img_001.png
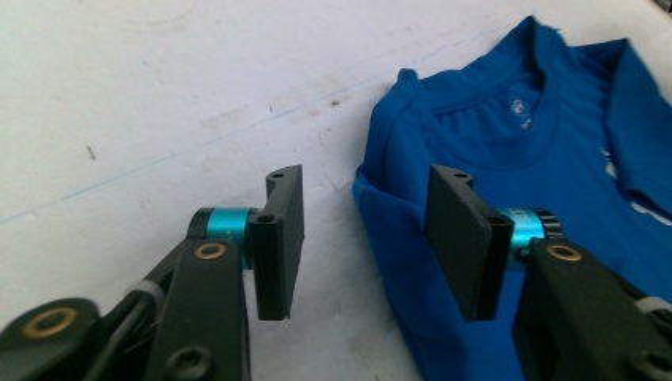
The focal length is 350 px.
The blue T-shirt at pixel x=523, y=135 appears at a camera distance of 182 mm.
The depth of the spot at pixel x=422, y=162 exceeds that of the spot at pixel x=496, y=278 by 49 mm.
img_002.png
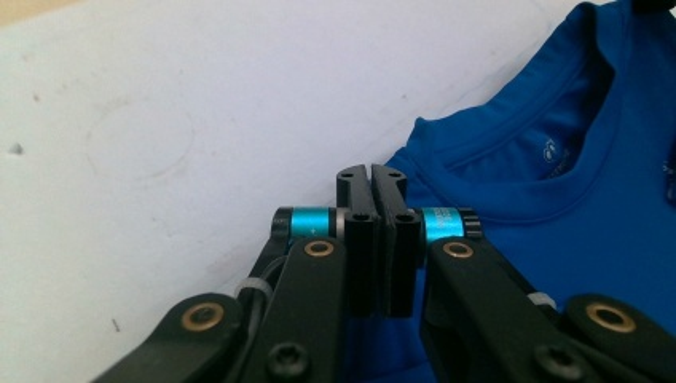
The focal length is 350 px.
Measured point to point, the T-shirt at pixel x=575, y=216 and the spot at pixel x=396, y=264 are 125 mm apart.
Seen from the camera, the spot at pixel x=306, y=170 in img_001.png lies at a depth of 136 mm.
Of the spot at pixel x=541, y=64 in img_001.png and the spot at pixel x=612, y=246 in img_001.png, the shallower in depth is the spot at pixel x=612, y=246 in img_001.png.
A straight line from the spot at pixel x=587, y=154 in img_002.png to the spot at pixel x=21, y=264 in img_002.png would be 253 mm long.
